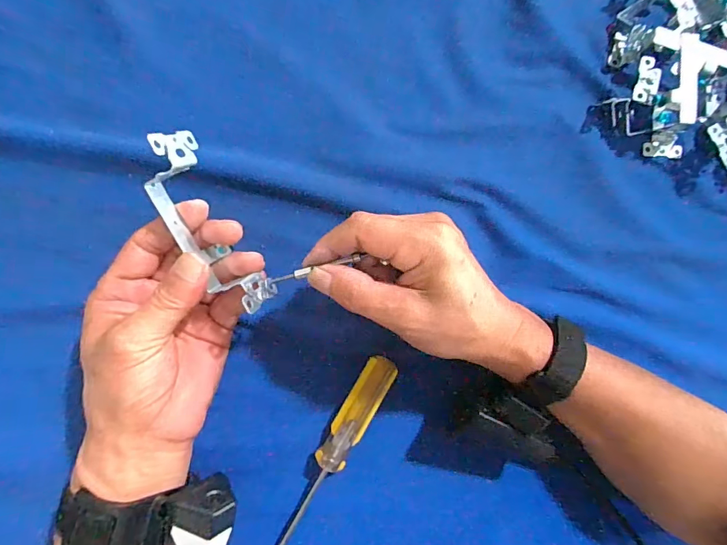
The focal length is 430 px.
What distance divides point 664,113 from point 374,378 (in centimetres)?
30.0

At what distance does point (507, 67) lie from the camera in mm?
332

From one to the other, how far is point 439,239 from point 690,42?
0.283m

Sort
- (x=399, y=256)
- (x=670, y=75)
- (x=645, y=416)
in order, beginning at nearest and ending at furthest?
(x=399, y=256), (x=645, y=416), (x=670, y=75)

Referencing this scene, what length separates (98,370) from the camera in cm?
24.6

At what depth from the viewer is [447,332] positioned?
0.237 metres

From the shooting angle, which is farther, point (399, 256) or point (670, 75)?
point (670, 75)

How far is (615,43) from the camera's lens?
0.335 meters

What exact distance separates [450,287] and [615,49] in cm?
27.3

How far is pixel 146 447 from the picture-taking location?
261mm

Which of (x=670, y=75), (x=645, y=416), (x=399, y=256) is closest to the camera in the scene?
(x=399, y=256)

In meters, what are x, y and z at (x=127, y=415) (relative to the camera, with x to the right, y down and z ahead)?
(-0.128, 0.078, 0.246)

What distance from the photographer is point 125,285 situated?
0.266 meters

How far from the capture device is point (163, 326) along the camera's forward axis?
24.8cm

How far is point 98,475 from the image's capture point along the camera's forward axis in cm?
25.4

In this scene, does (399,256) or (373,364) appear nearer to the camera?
(399,256)

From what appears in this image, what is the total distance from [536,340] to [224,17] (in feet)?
1.118

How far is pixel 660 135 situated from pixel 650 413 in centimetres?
22.2

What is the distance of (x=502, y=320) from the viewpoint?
0.250 meters

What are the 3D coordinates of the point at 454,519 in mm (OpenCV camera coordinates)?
(75, 200, 339)

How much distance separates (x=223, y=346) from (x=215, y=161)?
0.463 feet

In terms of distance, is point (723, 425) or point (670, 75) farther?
point (670, 75)

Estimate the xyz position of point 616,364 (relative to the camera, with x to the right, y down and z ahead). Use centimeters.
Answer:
(16.9, 6.1, 26.8)
